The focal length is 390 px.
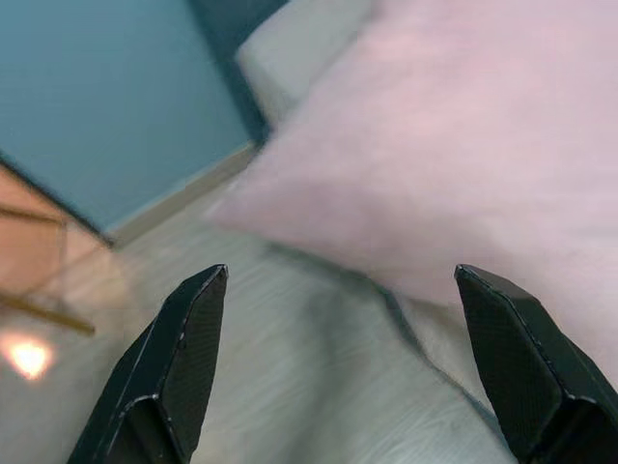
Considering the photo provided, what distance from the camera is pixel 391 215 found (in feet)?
0.896

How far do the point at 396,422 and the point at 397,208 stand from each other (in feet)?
1.869

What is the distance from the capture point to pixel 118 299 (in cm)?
91.3

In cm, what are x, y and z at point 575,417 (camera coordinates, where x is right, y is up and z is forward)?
(4.5, -3.2, 6.5)

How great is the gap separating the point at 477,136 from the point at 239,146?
82.2 centimetres

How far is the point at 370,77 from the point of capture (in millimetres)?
312

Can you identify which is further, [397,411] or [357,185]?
[397,411]

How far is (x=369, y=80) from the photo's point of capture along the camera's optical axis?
31.1 centimetres

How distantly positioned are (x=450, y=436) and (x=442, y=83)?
617mm

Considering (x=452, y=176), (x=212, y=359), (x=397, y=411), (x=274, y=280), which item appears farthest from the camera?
(x=274, y=280)

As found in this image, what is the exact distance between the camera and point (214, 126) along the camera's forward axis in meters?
0.912

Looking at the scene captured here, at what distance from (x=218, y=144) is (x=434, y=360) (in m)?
0.707

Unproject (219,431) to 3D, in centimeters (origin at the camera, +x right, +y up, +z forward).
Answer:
(-17.6, -39.9, 76.5)

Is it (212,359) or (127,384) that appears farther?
(212,359)

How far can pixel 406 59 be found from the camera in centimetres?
29.8

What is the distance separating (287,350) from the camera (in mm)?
824

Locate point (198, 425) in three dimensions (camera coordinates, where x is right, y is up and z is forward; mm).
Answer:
(-24, -42, 83)

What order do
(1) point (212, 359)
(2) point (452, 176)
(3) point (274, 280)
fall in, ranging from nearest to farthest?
1. (1) point (212, 359)
2. (2) point (452, 176)
3. (3) point (274, 280)

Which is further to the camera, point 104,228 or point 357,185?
point 104,228

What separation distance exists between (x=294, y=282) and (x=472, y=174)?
67.6cm

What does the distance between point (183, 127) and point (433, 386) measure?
0.738m

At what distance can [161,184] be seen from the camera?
94.6cm

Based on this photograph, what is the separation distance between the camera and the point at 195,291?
0.091 meters
